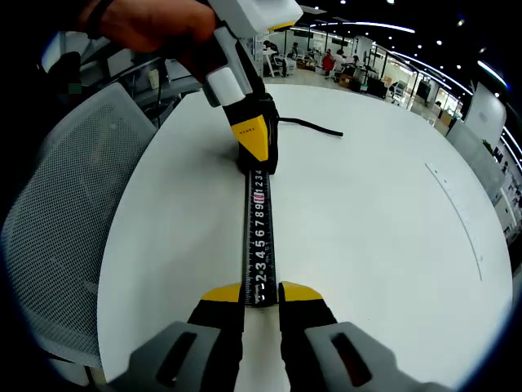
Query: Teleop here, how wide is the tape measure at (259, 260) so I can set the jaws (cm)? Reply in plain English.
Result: I'd say 2.4 cm.
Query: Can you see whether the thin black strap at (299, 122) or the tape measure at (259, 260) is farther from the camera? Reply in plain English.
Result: Looks like the thin black strap.
